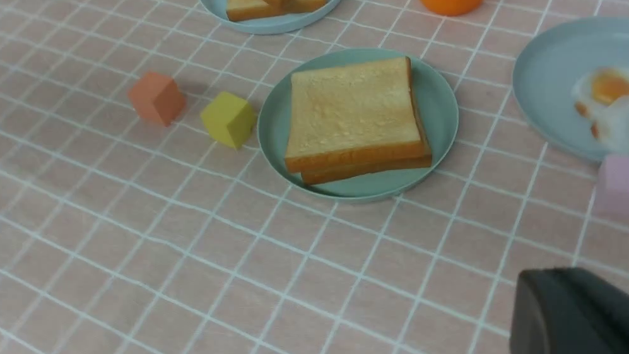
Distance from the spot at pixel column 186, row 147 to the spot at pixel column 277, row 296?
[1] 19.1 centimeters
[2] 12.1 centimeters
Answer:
[1]
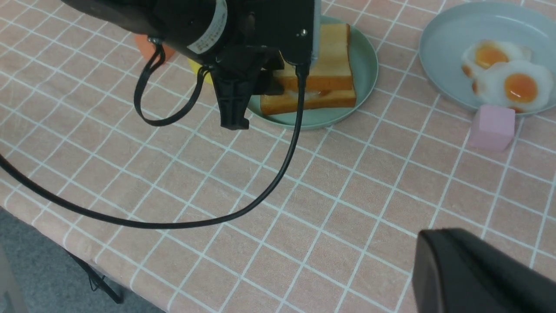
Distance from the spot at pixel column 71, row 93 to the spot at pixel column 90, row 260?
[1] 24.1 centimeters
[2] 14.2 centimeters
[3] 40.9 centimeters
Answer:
[1]
